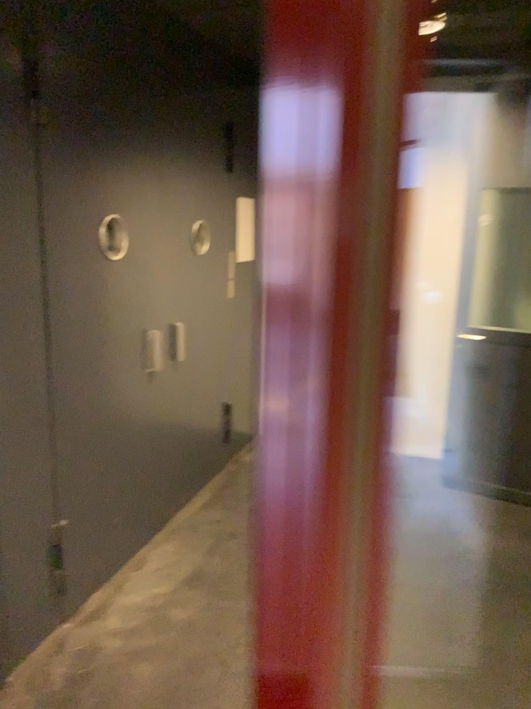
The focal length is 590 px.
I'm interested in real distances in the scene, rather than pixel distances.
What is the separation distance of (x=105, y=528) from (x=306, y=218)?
8.91 feet

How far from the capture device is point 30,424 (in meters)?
2.19

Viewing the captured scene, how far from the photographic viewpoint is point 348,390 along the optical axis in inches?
12.1

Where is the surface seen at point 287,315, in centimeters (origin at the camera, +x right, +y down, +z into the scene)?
(1, -2, 29)

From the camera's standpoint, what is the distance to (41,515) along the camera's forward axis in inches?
90.0

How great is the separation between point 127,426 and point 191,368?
740mm

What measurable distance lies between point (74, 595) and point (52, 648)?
0.88 ft

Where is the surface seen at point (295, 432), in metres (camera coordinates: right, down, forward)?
(0.02, 0.04, 0.31)

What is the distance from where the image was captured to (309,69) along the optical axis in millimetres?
267

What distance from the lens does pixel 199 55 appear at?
3.27 meters

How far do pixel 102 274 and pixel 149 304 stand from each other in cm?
45

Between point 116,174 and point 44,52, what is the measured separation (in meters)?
0.60

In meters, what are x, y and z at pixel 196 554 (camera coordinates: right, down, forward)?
(-0.34, 1.04, 2.98)

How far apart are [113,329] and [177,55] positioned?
1436 millimetres

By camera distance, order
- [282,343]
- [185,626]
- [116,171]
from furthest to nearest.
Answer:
[116,171], [185,626], [282,343]

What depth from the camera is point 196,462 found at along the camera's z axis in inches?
146

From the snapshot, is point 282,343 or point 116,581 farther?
point 116,581

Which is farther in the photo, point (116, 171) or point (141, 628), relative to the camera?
point (116, 171)

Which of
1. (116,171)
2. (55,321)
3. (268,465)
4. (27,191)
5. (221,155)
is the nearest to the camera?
(268,465)

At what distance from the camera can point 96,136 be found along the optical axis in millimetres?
2424

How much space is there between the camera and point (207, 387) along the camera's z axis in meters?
3.78

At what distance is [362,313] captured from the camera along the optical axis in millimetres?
297

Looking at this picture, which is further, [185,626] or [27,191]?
[185,626]
